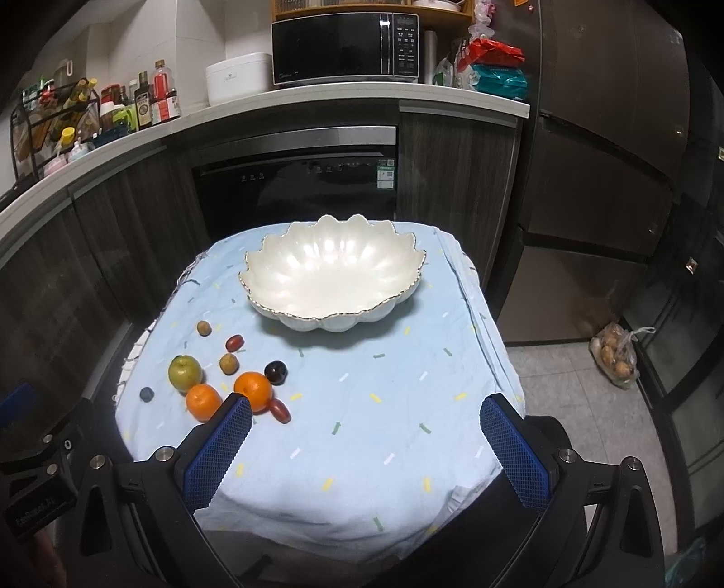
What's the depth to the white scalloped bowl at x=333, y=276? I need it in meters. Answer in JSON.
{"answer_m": 0.476}
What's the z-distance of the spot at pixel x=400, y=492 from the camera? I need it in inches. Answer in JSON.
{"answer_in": 9.0}
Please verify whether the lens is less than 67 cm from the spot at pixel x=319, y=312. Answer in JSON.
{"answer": true}
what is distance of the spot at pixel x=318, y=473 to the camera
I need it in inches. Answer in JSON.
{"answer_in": 9.6}
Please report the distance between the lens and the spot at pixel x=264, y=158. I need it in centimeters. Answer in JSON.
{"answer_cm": 61.5}
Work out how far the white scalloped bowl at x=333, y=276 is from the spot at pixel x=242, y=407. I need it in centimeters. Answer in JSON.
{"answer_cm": 39.2}
